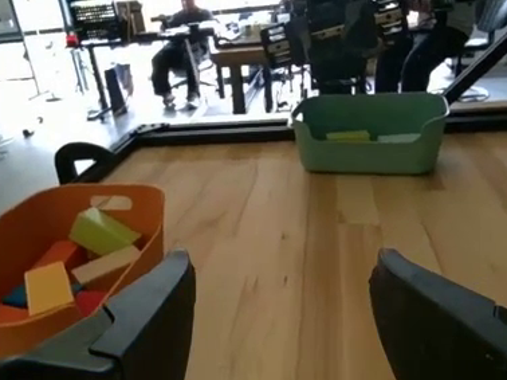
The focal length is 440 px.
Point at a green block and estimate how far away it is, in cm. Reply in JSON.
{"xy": [101, 234], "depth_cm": 39.8}
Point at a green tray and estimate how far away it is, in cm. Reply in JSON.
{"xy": [403, 118], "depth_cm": 54.8}
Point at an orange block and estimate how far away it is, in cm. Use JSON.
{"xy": [47, 279], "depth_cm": 31.6}
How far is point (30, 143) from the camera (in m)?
3.194
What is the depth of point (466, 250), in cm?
35.3
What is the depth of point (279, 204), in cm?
45.6
